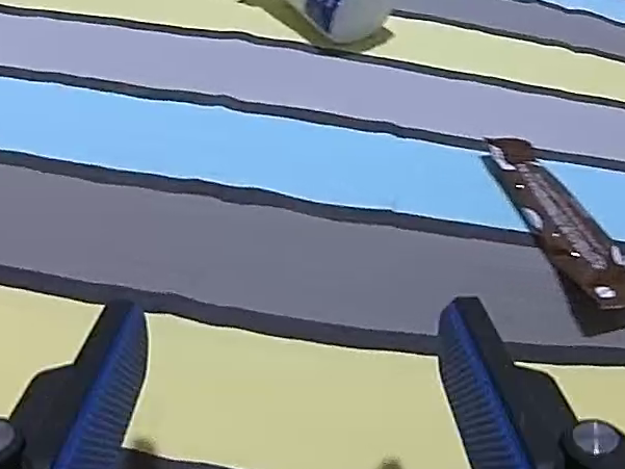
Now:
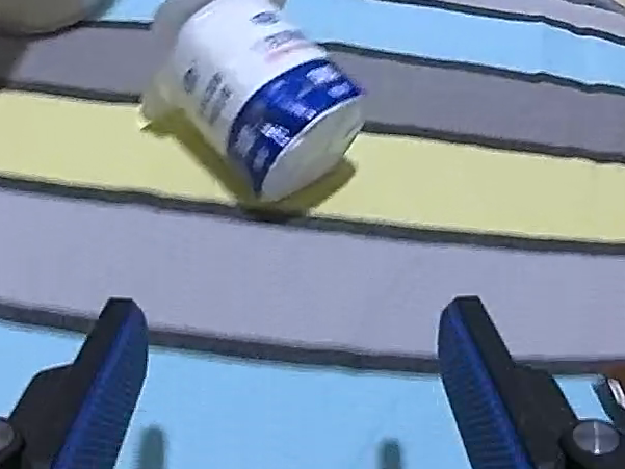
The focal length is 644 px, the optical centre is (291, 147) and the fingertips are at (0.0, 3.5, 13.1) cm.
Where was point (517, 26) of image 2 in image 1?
out of view
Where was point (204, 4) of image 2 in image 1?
out of view
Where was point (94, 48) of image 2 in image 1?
out of view
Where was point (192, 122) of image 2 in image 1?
out of view
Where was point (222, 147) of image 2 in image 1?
[302, 1]
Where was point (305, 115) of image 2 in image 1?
out of view
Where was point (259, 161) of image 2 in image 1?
[330, 0]
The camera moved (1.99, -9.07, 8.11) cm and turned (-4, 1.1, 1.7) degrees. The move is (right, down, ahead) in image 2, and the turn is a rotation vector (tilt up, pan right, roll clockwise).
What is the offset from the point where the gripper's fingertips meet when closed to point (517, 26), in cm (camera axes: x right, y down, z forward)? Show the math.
Same point in image 1: out of view, so can't triangulate
Depth by eye ≈ 33.0 cm
Right of the camera ≈ 12.3 cm
Down from the camera ≈ -6.6 cm
Offset = (right, down, depth) - fingertips = (12.3, -6.6, 33.0) - (0.0, 3.5, 13.1) = (12.3, -10.1, 19.9) cm
Would closing now pinch that exact spot? no
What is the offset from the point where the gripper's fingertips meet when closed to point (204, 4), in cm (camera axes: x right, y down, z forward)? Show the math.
Same point in image 1: out of view, so can't triangulate
Depth by eye ≈ 21.3 cm
Right of the camera = (x - centre x) · depth / focal length = (204 - 291) · 21.3 / 644 = -2.9 cm
Down from the camera = (y - centre y) · depth / focal length = (4 - 147) · 21.3 / 644 = -4.7 cm
Offset = (right, down, depth) - fingertips = (-2.9, -4.7, 21.3) - (0.0, 3.5, 13.1) = (-2.9, -8.2, 8.2) cm
Would closing now pinch that exact spot? no
